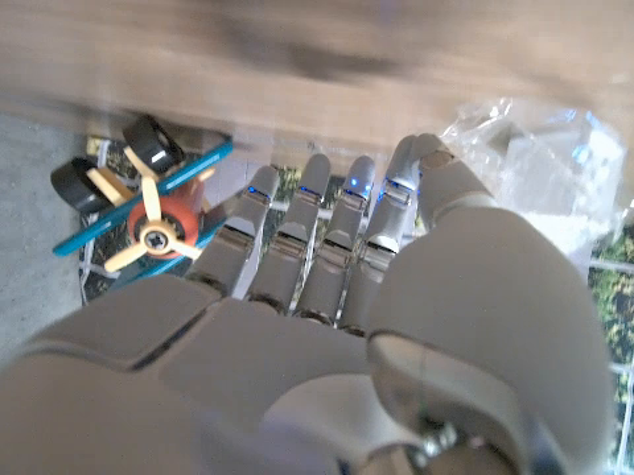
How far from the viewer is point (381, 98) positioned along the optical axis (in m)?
0.187

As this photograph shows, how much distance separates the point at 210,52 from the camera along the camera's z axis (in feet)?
0.582

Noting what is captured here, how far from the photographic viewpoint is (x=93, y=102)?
0.375 meters

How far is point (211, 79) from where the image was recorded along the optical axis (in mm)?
219

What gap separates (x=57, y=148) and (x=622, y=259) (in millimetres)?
1254

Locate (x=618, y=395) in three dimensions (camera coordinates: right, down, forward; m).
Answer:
(0.639, 0.309, 0.534)

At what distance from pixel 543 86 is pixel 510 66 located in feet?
0.084

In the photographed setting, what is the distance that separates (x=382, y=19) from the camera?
0.113 m

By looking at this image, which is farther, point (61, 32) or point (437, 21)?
point (61, 32)

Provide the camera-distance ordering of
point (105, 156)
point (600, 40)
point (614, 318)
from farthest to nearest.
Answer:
point (105, 156)
point (614, 318)
point (600, 40)

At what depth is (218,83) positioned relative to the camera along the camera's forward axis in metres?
0.225

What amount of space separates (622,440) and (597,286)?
0.307 metres

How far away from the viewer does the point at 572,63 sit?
4.34 inches

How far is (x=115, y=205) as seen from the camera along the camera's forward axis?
0.404m

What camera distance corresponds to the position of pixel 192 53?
18.4 centimetres

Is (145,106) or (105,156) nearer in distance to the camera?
(145,106)

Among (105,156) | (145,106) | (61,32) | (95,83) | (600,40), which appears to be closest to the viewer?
(600,40)

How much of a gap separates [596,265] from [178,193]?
0.787 metres

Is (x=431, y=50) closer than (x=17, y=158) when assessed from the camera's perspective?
Yes

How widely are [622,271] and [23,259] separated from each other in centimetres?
129.5

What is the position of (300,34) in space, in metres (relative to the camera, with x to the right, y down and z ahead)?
(-0.006, -0.085, 0.138)

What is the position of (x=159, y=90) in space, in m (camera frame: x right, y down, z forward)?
(-0.131, -0.115, 0.273)

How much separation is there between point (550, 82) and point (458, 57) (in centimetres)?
4.6
